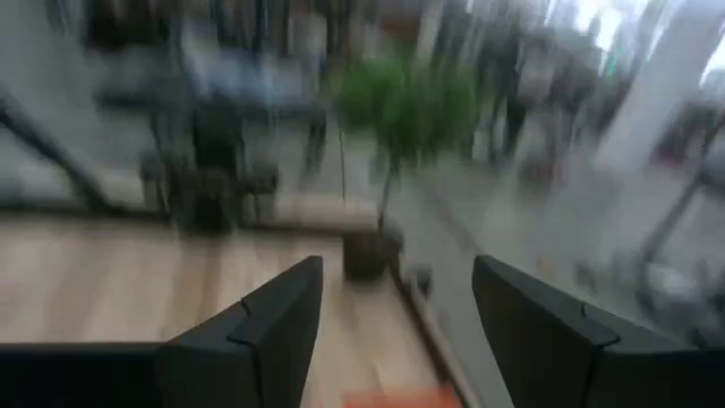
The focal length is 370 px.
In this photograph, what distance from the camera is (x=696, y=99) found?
3.45 meters

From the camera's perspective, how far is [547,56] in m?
3.76

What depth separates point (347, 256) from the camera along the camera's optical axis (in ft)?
2.20

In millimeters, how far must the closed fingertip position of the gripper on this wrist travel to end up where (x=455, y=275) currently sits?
2213

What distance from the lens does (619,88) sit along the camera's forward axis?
12.516ft

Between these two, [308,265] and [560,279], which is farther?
[560,279]

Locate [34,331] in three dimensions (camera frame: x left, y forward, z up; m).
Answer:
(0.410, 0.454, -0.154)

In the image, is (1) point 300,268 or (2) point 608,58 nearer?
(1) point 300,268

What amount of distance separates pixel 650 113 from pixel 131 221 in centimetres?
456.5

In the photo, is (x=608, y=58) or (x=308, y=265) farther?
(x=608, y=58)

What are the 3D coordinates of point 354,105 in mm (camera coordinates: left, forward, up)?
(15, 530, 145)

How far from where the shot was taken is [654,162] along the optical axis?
370.9 cm

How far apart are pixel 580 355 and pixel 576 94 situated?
4601 mm

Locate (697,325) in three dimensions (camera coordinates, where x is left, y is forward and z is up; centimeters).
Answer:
(-215.0, 236.3, -76.6)

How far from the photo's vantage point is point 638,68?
12.106 ft

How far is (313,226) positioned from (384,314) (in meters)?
0.25

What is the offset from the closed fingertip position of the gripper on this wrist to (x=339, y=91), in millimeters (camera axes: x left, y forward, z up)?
(47, 429, 187)

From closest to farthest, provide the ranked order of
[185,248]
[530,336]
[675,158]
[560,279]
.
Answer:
[530,336] < [185,248] < [560,279] < [675,158]

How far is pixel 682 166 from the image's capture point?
352.7 cm

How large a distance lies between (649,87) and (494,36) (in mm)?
1616

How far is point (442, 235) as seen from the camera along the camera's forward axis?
261.2cm

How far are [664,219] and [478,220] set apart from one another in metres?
1.85

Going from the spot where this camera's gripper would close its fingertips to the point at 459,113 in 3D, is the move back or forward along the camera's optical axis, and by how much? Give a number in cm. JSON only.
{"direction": "forward", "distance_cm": 42.3}

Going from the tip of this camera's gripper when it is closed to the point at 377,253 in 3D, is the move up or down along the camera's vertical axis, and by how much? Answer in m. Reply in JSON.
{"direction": "down", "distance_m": 0.061}

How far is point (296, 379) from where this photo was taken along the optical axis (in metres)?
0.08

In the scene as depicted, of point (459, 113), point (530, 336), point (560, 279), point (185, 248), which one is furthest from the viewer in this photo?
point (560, 279)

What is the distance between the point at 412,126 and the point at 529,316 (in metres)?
0.47
